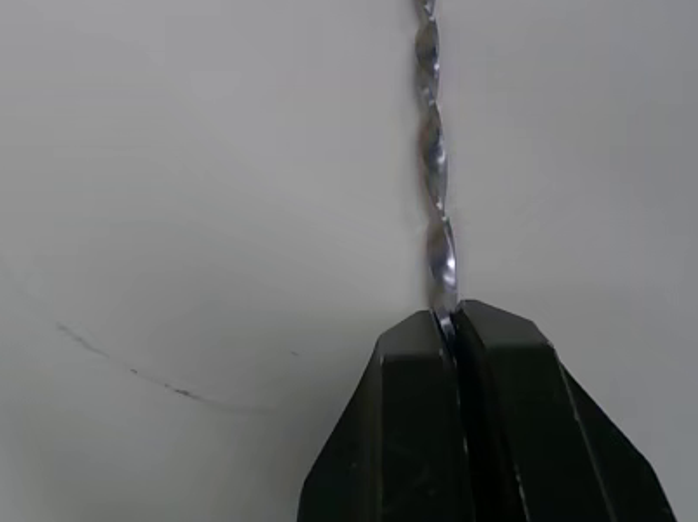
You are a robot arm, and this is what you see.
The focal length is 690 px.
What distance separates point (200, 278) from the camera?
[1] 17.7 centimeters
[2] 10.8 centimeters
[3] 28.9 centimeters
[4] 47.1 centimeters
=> 2
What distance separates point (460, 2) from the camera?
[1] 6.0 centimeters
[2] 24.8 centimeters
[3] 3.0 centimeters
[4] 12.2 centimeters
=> 4
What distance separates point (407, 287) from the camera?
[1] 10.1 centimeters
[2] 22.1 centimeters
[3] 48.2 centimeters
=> 1
